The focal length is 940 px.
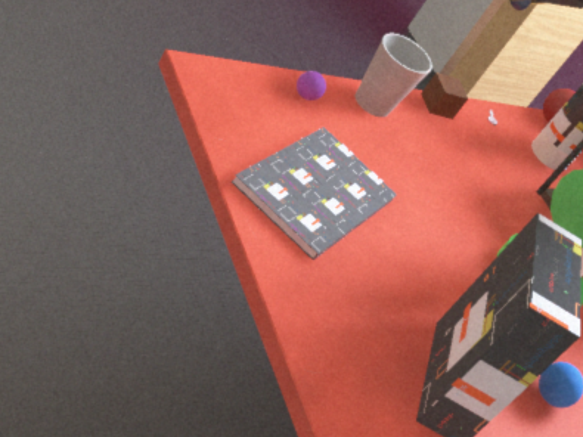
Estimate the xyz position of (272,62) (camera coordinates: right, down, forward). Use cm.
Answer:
(-6.0, -48.4, 292.8)

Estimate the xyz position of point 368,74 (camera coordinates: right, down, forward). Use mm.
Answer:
(115, -218, 1411)

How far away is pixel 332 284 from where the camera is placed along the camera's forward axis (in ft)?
3.75

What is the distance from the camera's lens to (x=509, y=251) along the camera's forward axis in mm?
1063

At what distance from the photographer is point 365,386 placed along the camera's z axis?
105.7cm

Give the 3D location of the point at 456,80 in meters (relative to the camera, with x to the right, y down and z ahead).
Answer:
(0.274, -0.229, 1.536)

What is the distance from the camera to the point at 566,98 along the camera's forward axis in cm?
165.5

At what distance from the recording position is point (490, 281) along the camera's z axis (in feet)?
3.51

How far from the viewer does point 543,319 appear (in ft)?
3.03

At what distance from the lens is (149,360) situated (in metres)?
1.99

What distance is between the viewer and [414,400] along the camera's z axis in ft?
3.53

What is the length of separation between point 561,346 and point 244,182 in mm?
441

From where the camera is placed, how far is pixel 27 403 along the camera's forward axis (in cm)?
180.3
